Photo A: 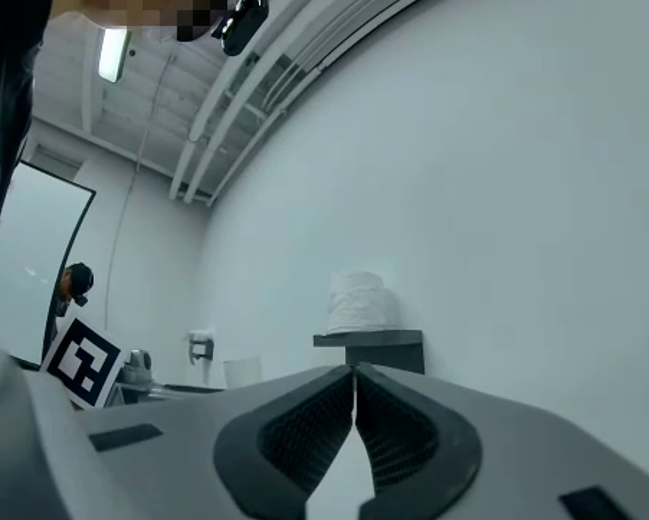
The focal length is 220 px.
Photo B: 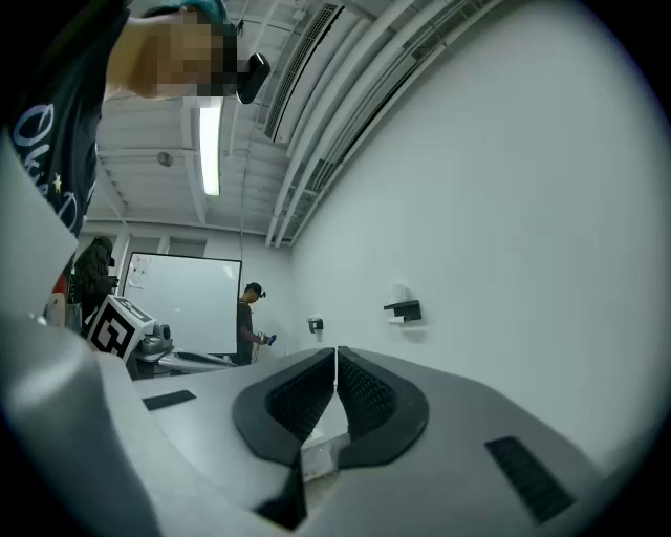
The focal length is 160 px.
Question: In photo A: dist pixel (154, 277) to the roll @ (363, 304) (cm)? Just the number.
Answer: 219.5

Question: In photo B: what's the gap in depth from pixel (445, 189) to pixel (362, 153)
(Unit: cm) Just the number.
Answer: 63.6

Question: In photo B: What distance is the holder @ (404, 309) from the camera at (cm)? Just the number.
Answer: 82.2

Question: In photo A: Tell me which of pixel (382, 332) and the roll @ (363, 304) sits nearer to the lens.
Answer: pixel (382, 332)

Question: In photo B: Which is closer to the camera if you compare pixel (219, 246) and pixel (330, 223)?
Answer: pixel (330, 223)

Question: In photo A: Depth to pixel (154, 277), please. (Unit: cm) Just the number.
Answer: 179.3

